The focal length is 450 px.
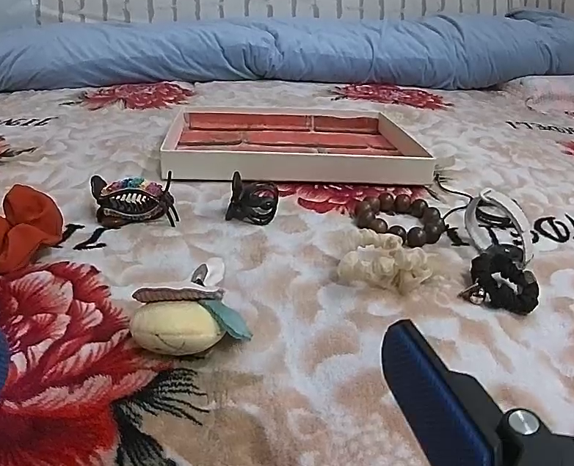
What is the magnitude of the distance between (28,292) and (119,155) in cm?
31.1

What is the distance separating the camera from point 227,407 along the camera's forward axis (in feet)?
0.747

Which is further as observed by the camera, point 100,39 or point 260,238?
point 100,39

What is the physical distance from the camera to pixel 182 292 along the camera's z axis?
9.81 inches

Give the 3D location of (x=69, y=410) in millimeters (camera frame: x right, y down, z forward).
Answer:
(-109, 96, 206)

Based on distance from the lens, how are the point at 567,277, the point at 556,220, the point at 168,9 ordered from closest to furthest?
the point at 567,277, the point at 556,220, the point at 168,9

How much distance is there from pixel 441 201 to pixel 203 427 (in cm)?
40.1

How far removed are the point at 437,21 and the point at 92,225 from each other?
1.199 meters

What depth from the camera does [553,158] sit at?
680 mm

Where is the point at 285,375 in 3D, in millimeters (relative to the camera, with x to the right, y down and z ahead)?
(2, 81, 252)

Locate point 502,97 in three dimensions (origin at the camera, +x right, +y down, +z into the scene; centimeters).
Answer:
(61.5, -35.5, 112.4)

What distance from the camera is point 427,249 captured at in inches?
16.24

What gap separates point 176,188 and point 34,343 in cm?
28.1

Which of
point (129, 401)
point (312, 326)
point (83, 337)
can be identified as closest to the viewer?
point (129, 401)

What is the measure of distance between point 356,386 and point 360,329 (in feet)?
0.178

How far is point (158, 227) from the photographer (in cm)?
41.0

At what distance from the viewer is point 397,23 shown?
1.212 m

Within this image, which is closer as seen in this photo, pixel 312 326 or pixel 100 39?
pixel 312 326

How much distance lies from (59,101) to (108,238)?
26.42 inches

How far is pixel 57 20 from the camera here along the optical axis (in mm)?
1304

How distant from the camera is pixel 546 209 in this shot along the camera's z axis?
49.0 centimetres

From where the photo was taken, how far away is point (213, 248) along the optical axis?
391 mm

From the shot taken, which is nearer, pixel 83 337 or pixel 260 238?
pixel 83 337
